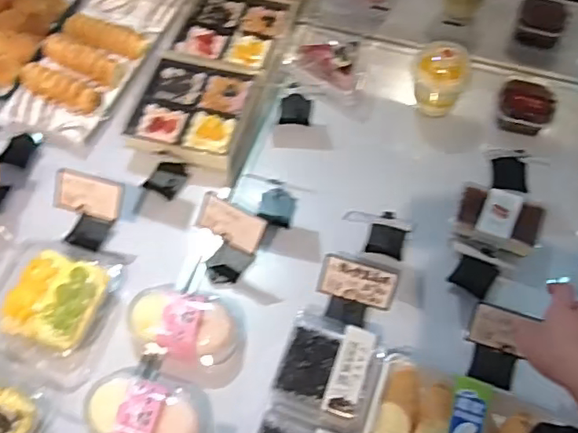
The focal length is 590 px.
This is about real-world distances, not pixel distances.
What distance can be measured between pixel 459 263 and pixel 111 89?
596 mm

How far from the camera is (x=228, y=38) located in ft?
3.199

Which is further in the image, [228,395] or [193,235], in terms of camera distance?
[193,235]

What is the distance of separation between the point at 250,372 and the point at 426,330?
23.7 centimetres

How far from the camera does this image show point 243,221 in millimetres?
731

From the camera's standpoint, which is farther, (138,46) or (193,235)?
(138,46)

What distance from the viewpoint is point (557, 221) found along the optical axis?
862 mm

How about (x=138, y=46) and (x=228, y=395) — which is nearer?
(x=228, y=395)

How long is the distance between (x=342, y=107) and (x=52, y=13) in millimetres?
540

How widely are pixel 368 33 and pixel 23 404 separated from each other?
0.796 m

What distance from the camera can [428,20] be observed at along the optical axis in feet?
3.440

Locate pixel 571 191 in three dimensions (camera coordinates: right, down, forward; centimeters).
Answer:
(40.5, -3.7, 84.9)

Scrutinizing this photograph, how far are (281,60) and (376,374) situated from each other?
0.536 meters

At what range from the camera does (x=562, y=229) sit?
85.4 centimetres

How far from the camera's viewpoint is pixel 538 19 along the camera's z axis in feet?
3.214

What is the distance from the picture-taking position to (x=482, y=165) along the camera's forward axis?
2.923ft

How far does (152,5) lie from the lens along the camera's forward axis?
1051 mm

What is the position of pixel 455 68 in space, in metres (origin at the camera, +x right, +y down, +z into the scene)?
(0.239, -0.213, 0.847)

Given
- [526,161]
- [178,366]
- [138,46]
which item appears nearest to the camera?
[178,366]

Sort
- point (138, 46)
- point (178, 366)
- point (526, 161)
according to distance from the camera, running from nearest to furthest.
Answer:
point (178, 366)
point (526, 161)
point (138, 46)

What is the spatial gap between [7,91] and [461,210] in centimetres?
73.6

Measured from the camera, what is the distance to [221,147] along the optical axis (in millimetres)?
862

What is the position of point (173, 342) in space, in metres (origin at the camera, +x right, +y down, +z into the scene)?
(-0.141, 0.153, 0.710)
